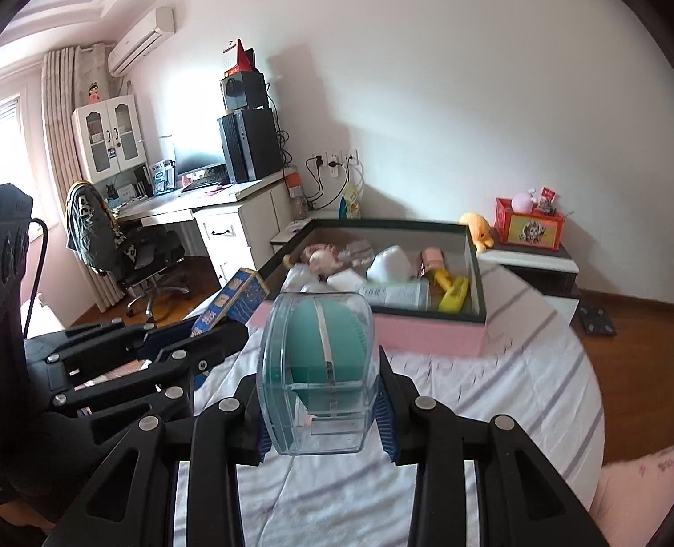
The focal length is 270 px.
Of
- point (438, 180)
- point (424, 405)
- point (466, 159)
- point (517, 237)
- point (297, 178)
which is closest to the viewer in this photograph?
point (424, 405)

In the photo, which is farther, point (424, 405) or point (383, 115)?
point (383, 115)

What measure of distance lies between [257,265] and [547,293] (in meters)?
1.36

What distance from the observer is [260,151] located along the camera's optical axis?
1.24 metres

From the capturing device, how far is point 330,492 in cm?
15.9

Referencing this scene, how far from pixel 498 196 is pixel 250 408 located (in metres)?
1.48

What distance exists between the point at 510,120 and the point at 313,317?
1.45m

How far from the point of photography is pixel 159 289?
5.643 ft

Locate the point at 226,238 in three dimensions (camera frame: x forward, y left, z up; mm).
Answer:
(1213, 518, 167)

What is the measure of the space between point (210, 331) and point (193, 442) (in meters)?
0.08

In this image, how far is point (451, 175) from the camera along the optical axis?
1.24m

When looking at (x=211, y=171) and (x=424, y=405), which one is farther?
(x=211, y=171)

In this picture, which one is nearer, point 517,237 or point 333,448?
point 333,448

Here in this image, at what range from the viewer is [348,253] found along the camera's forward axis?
0.43 meters

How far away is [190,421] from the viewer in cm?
6.5

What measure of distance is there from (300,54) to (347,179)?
0.79m

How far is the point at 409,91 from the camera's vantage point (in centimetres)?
109.1

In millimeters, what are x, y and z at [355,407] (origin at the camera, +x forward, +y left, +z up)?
(80, -6, -43)

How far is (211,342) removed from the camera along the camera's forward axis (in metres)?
0.12

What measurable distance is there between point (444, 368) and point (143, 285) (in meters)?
2.12

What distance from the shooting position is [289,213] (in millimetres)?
1474

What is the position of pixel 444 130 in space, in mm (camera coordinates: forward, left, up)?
(1137, -531, 702)

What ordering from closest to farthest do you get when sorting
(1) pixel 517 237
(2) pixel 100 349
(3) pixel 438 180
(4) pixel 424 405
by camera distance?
(4) pixel 424 405 < (2) pixel 100 349 < (1) pixel 517 237 < (3) pixel 438 180
